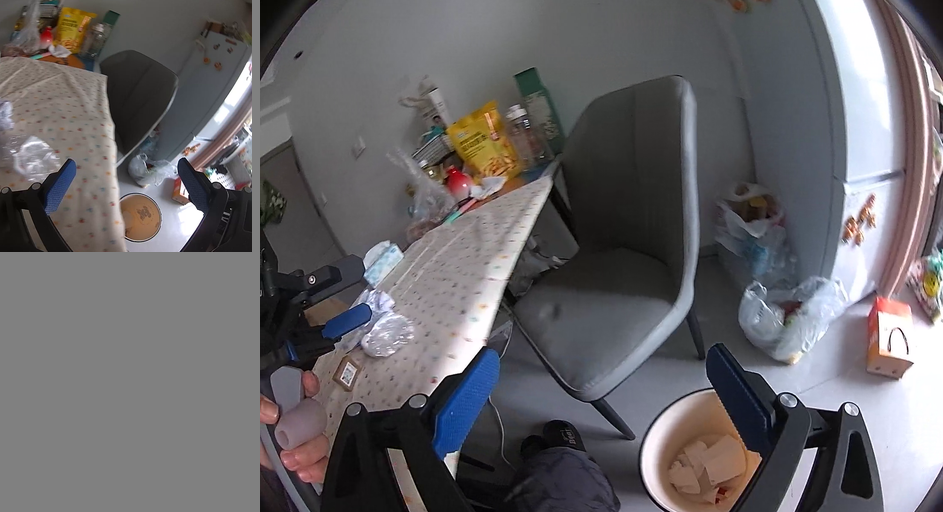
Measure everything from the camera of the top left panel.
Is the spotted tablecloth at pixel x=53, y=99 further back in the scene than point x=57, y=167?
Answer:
Yep.
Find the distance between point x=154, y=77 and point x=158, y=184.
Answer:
72.8 cm.
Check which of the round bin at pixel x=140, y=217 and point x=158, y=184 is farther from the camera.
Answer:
Point x=158, y=184.
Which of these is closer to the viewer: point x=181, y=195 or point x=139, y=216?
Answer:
Point x=139, y=216.
